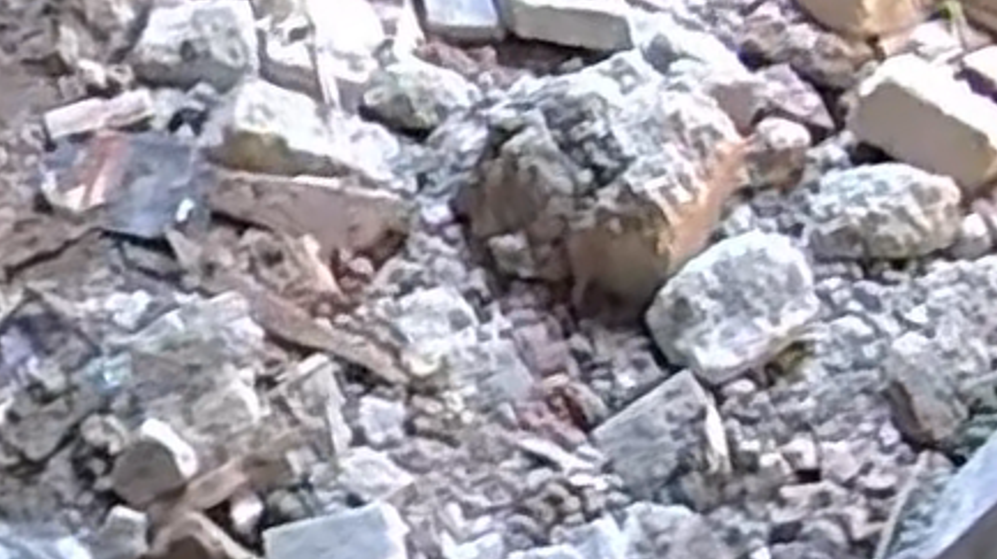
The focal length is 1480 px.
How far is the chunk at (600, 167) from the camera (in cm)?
101.5
